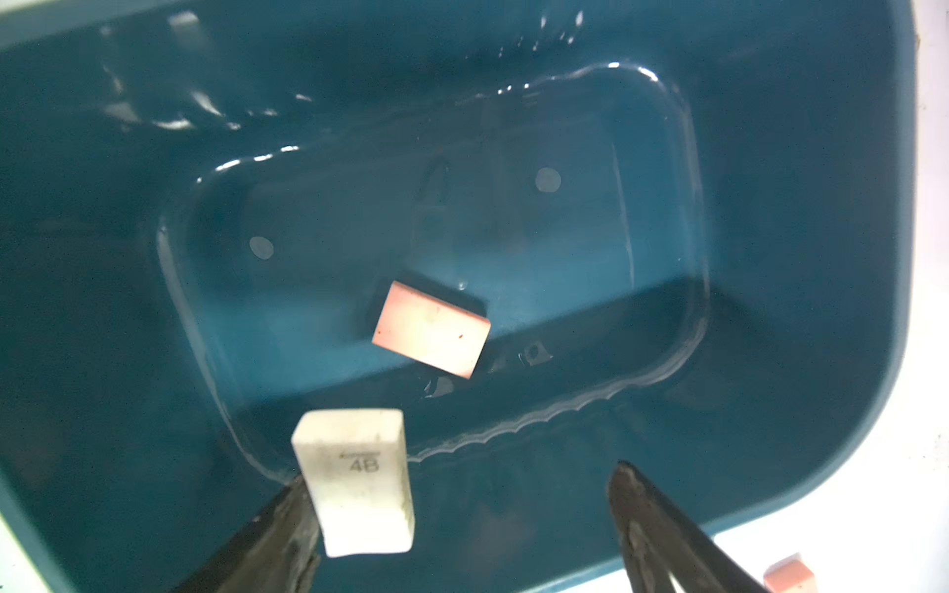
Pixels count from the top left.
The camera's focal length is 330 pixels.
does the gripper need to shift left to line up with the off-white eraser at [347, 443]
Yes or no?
Yes.
